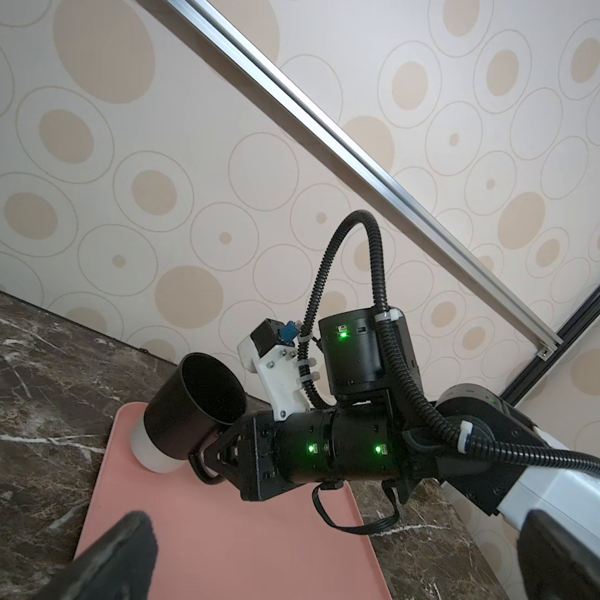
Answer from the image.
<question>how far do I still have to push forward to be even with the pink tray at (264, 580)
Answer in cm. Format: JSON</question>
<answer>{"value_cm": 17.5}</answer>
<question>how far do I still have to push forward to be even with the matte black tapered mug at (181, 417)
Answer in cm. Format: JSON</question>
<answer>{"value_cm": 22.4}</answer>
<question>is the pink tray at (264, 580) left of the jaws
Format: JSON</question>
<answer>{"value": true}</answer>
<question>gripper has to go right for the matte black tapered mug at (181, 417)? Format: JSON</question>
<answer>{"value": false}</answer>
